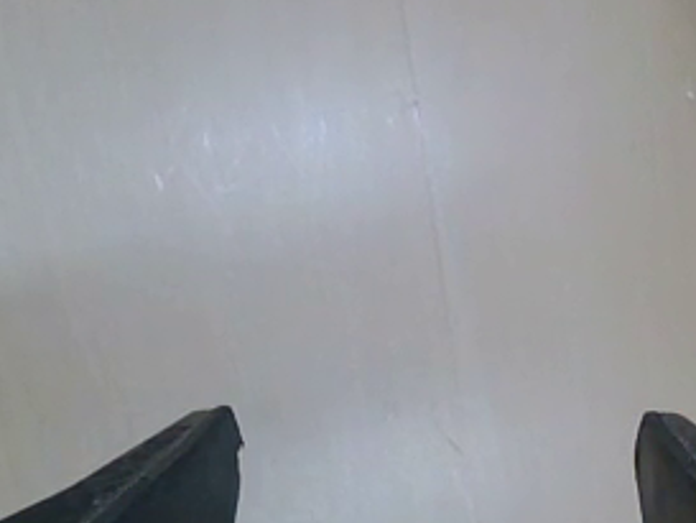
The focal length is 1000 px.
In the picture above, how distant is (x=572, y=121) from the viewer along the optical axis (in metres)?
0.40

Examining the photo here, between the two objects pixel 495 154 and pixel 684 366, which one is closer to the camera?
pixel 495 154

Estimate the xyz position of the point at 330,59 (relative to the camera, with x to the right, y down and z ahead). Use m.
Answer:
(-0.005, -0.070, 0.355)

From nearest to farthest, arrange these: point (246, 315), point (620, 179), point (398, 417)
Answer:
point (246, 315)
point (398, 417)
point (620, 179)

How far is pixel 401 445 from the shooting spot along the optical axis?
364mm

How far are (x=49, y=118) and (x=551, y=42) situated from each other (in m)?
0.20

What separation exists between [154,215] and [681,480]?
24.0 cm

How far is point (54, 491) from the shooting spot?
1.025ft

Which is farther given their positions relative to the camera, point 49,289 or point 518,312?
point 518,312

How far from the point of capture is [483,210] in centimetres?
38.2

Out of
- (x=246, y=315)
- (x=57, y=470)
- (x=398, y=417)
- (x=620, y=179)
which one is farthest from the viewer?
(x=620, y=179)

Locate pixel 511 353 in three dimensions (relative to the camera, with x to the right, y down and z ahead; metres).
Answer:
(0.064, 0.036, 0.386)

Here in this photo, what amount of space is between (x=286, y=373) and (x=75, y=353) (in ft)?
0.23

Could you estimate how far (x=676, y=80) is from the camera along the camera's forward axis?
0.43m

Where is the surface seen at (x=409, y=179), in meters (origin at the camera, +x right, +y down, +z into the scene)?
(0.023, -0.030, 0.368)

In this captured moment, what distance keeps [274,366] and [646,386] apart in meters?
0.17

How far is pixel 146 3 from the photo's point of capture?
32.9 centimetres

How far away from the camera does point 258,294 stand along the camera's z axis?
342 mm

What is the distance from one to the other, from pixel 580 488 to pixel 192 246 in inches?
7.38

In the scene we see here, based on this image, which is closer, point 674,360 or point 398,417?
point 398,417

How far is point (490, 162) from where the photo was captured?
384 millimetres

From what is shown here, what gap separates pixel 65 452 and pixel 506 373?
0.16 meters

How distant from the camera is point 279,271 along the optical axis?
0.34 m
